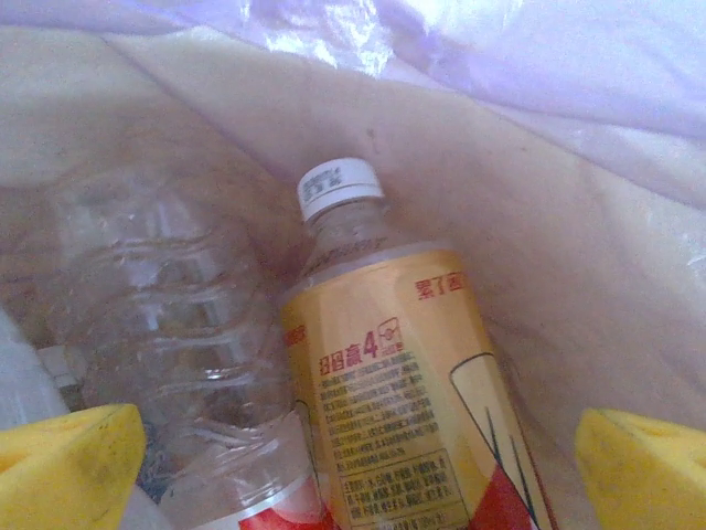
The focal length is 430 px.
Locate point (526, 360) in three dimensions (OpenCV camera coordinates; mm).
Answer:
(75, 41, 186)

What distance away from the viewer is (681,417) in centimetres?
15.8

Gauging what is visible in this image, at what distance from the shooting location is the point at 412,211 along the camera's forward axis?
0.574 ft

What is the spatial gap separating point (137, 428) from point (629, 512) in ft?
0.294

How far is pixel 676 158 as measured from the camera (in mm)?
182

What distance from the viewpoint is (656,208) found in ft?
0.577

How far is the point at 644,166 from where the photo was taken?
17.9 centimetres

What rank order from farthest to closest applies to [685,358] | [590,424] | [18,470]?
[685,358]
[590,424]
[18,470]

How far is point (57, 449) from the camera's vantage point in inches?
2.48

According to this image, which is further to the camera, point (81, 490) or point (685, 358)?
point (685, 358)

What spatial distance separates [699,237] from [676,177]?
27mm

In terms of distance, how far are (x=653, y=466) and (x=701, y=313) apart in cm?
14.0

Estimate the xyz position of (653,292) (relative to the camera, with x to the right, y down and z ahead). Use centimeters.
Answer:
(11.8, 1.1, 16.8)

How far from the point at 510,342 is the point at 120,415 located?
15.7 centimetres

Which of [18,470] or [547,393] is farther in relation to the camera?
[547,393]

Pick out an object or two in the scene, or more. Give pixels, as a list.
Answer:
- yellow-labelled bottle (408, 410)
- clear bottle (167, 299)

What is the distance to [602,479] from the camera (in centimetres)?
7.6

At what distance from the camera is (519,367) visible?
189mm
